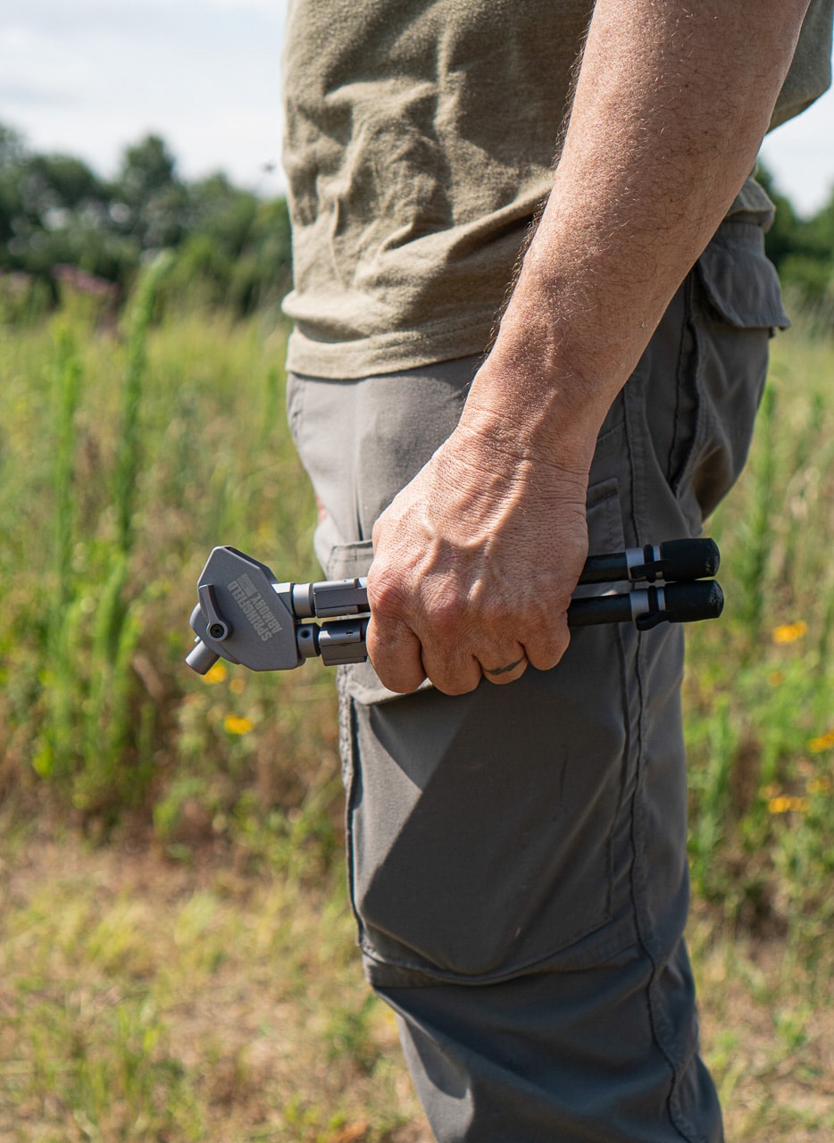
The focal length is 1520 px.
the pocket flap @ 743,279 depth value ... 69.4 centimetres
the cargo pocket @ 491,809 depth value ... 66.5 centimetres
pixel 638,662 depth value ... 67.0 centimetres
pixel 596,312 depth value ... 60.1 centimetres
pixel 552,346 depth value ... 60.6 centimetres
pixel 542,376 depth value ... 60.9 centimetres
